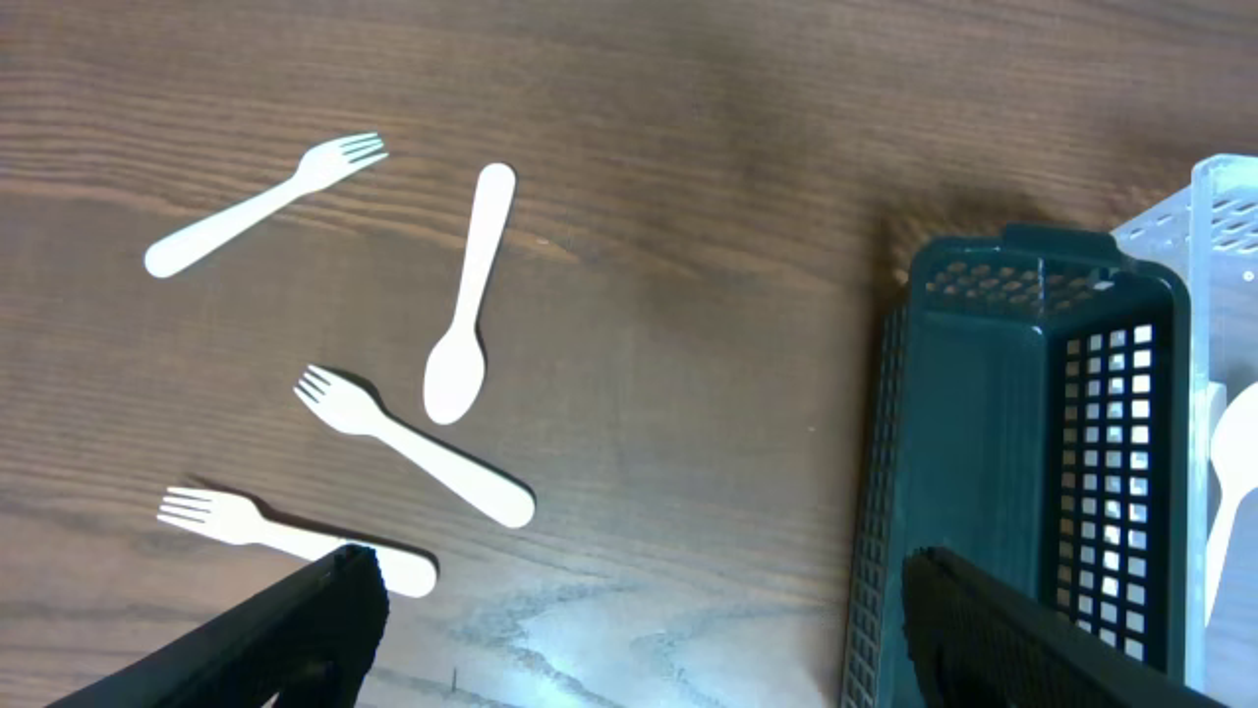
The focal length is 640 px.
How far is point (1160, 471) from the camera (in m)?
0.288
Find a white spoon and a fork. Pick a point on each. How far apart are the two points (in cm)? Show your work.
White spoon: at (457, 360), depth: about 37.8 cm
Fork: at (346, 154), depth: about 39.7 cm
Gap in the image plane: about 14.9 cm
Depth gap = 39.7 - 37.8 = 1.9 cm
Distance = sqrt(gap in the image plane^2 + depth gap^2) = sqrt(14.9^2 + 1.9^2) = 15.0 cm
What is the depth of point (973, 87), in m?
0.403
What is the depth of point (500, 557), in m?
0.364
